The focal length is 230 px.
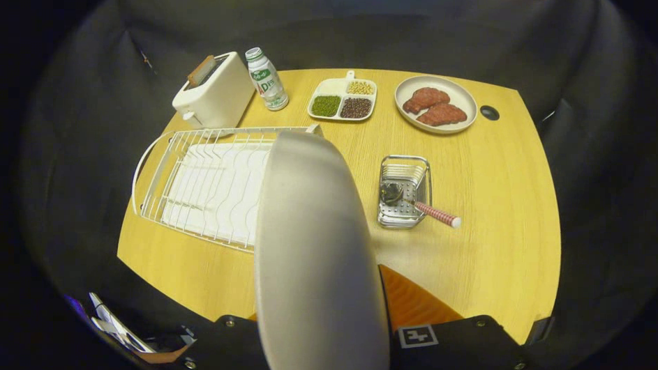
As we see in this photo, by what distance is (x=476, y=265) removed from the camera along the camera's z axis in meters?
0.310

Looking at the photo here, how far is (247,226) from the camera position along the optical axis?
16.25 inches

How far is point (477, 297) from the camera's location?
0.925ft

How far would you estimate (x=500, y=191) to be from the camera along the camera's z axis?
35.6 cm

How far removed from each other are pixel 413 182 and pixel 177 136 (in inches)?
22.57

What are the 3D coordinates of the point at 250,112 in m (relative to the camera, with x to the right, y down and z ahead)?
(-0.221, -0.223, 0.573)

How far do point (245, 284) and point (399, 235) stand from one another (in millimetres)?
302

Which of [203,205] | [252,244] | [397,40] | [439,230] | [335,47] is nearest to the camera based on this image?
[439,230]

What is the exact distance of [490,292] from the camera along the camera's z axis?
0.917 feet

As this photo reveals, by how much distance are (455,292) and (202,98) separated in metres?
0.652

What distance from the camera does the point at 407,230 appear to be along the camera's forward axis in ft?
1.210

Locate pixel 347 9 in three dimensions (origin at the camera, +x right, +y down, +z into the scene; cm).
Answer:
(2.6, -54.4, 43.8)

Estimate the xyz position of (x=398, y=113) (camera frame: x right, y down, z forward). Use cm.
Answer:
(15.6, -18.9, 48.7)

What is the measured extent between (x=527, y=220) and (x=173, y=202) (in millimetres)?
789

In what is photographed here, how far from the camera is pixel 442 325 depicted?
0.063 meters

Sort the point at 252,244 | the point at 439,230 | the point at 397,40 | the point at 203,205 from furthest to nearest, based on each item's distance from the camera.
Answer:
the point at 397,40 > the point at 203,205 > the point at 252,244 > the point at 439,230

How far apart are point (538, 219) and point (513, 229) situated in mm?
72

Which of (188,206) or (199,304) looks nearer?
(199,304)

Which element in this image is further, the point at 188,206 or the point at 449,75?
the point at 449,75

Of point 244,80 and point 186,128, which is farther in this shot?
point 186,128

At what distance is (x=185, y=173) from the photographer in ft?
1.667

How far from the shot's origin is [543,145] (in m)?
0.580

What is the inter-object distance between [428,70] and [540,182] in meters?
0.513
